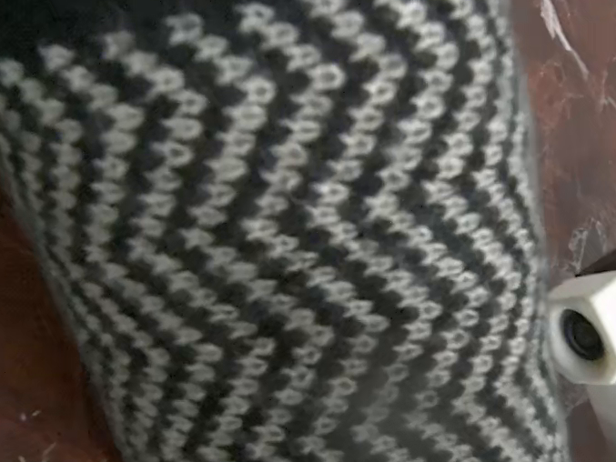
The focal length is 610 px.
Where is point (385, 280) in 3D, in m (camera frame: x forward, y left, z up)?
(0.105, -0.014, -0.008)

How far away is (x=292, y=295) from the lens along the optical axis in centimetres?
10.5

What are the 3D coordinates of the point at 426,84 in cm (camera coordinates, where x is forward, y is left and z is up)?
(10.0, -1.9, 2.1)

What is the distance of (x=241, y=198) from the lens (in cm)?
10.1

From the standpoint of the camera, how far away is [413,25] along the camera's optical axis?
9.8 centimetres

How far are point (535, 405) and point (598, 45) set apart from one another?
0.391m

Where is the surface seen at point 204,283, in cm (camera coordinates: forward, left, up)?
(10.7, 1.7, -0.9)

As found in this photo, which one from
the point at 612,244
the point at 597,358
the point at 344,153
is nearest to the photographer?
the point at 344,153

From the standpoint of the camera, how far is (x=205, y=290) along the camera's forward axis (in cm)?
10.7

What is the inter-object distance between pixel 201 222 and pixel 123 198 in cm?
1.3

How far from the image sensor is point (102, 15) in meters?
0.096

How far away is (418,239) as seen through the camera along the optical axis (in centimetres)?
10.5

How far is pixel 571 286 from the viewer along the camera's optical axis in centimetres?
19.5

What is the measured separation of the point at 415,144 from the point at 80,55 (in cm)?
5.0

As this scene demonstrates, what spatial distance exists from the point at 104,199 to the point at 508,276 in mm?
71

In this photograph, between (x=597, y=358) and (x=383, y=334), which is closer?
(x=383, y=334)

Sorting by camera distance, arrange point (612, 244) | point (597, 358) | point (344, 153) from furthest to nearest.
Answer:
1. point (612, 244)
2. point (597, 358)
3. point (344, 153)

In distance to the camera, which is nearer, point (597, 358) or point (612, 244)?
point (597, 358)

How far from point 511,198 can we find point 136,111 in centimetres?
6.4

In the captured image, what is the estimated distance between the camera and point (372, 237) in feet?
0.338

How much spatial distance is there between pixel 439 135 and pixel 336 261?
2.6 cm

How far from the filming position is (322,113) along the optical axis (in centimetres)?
9.8

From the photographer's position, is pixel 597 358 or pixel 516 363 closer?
pixel 516 363
